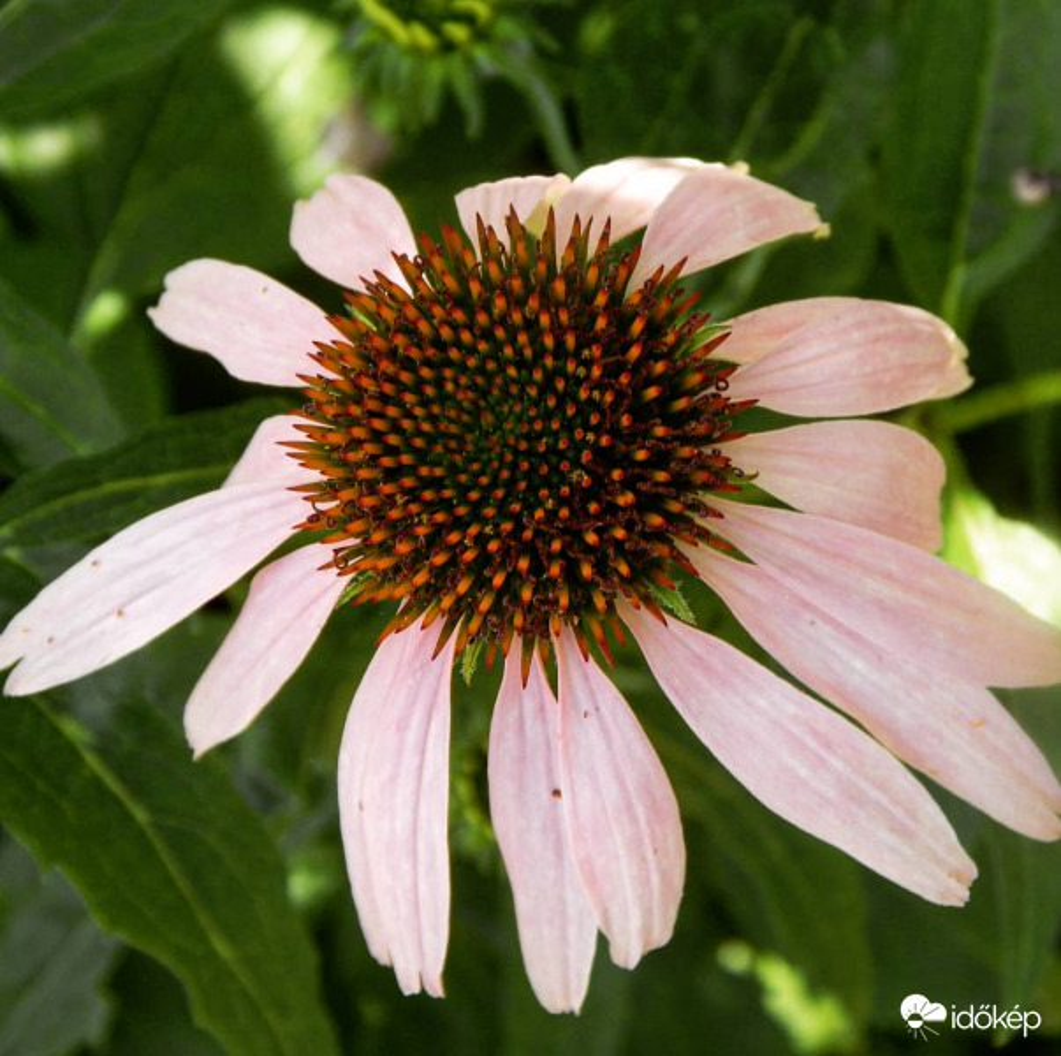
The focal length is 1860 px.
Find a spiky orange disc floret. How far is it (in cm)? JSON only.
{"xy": [518, 435], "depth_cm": 13.7}
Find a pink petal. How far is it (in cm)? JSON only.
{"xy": [400, 805], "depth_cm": 13.6}
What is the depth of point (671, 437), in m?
0.135
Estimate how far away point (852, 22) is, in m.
0.155
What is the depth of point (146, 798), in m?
0.143
